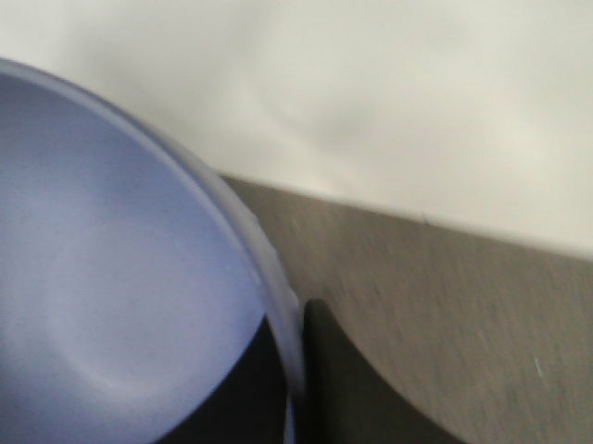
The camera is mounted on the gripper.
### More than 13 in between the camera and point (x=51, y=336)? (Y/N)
N

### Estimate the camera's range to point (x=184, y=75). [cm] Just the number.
32.7

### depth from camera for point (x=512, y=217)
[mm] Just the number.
407

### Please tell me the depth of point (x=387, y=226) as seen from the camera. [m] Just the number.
0.399

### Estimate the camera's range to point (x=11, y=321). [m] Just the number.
0.150

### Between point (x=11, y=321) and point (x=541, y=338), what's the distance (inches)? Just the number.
14.3

